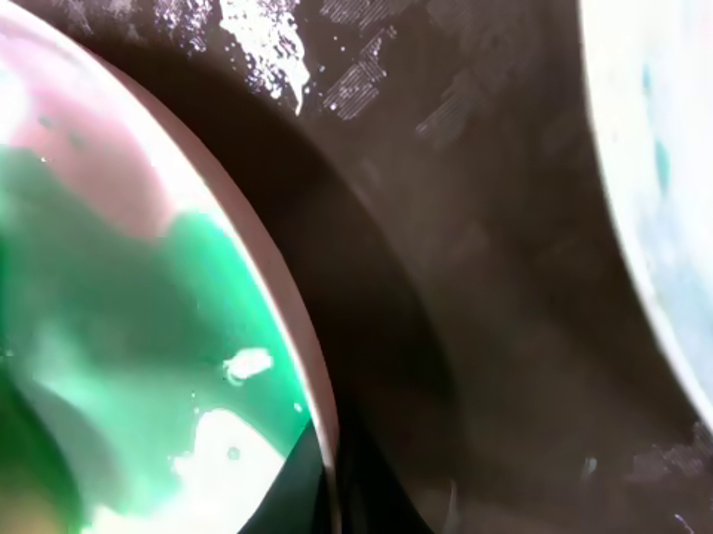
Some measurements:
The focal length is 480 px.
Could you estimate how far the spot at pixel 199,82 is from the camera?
Looks like 9.0 cm.

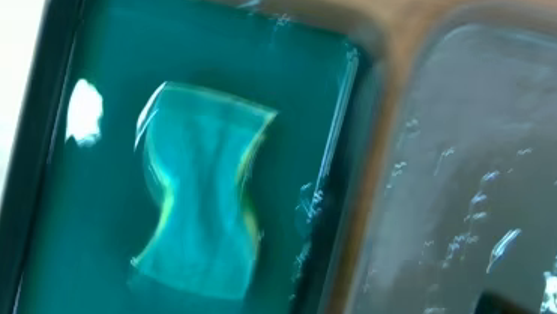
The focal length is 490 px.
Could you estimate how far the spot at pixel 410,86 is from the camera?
Looks like 30.8 cm.

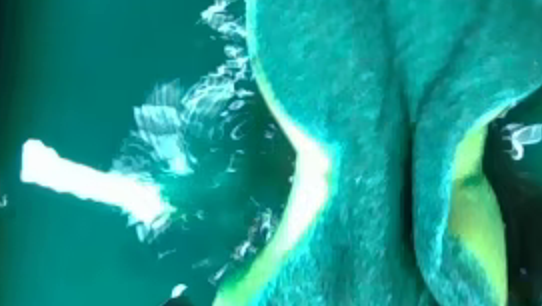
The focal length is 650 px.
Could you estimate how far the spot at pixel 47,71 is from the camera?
Looks like 16.5 cm.

